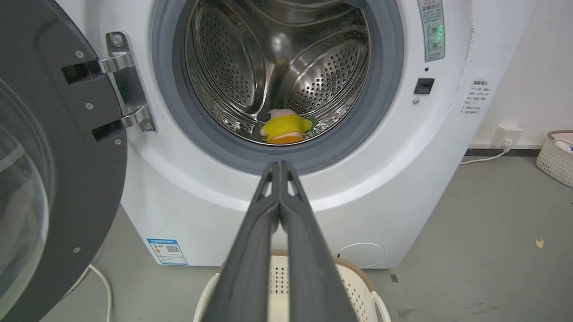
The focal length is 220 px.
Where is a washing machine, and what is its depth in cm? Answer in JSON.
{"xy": [146, 82], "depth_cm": 30.7}
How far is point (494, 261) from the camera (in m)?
0.579
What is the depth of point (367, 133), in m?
0.342
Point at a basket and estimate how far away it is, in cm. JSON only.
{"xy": [365, 298], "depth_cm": 39.8}
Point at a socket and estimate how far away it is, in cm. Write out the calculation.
Position in the image: (508, 132)
Edge pixels: (500, 147), (512, 124)
Size in the image = sqrt((512 - 500)^2 + (147 - 124)^2) = 26 px
True size: about 10.8 cm
Distance from the camera = focal length * true size / size in the image = 220 * 10.8 / 26 = 91.4 cm
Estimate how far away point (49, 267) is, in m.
0.251
